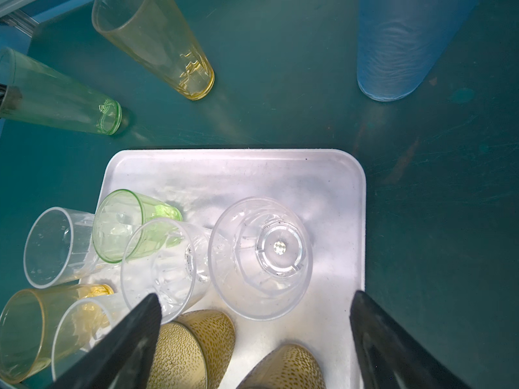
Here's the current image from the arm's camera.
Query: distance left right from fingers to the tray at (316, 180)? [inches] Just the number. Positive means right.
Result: 2.9
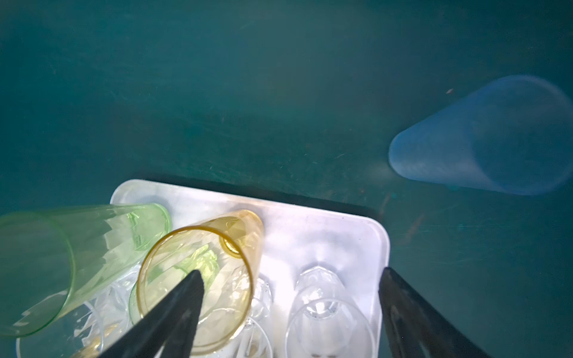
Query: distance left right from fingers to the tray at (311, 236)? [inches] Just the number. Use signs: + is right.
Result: 1.3
